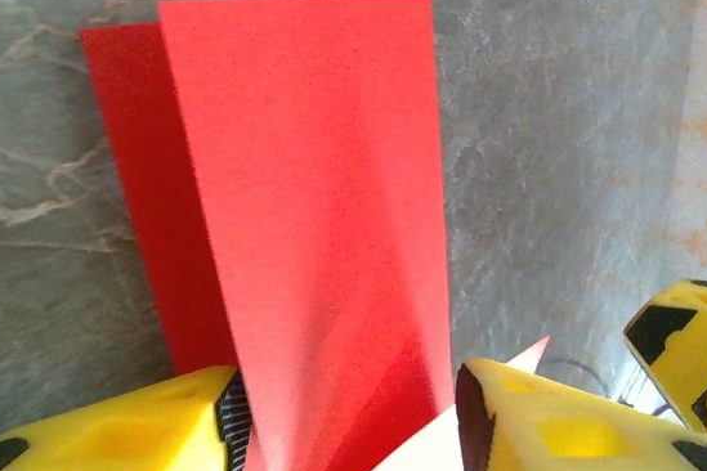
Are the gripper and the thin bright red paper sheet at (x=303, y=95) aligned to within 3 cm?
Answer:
no
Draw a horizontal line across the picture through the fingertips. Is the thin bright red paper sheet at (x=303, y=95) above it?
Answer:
yes
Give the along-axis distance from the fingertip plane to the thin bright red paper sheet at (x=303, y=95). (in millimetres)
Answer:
around 15 mm
